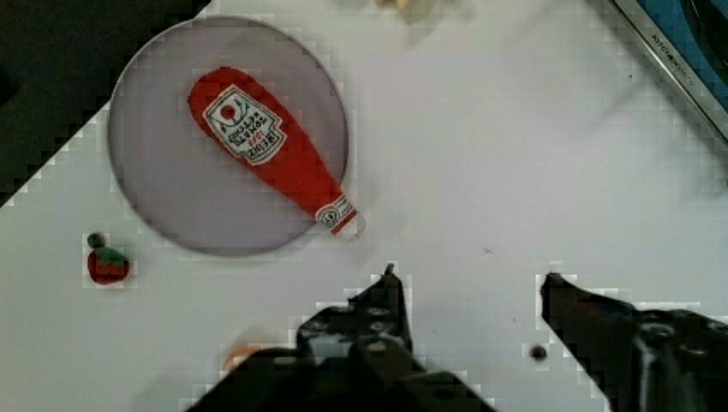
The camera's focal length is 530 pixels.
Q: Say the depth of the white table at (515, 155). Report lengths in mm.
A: 544
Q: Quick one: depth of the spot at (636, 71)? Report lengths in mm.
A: 553
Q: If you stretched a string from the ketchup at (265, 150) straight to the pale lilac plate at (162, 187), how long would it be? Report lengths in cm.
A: 11.9
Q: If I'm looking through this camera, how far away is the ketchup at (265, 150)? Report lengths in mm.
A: 499
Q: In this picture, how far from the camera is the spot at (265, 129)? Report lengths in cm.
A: 49.9
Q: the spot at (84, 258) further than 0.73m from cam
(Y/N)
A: N
